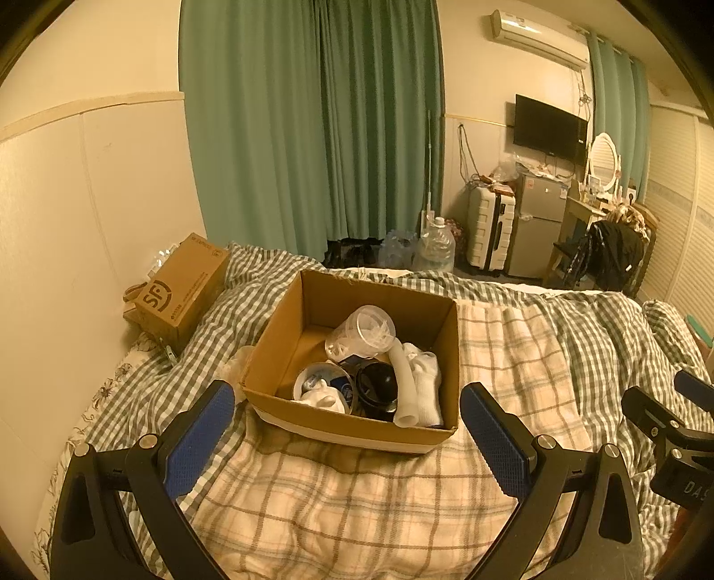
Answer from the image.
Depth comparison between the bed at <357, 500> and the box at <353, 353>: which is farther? The box
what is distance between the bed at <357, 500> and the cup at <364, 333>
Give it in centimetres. 20.0 cm
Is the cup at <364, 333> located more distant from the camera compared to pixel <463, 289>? No
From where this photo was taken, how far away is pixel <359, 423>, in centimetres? 23.9 cm
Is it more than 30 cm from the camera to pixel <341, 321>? Yes
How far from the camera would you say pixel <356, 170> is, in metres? 2.081 m
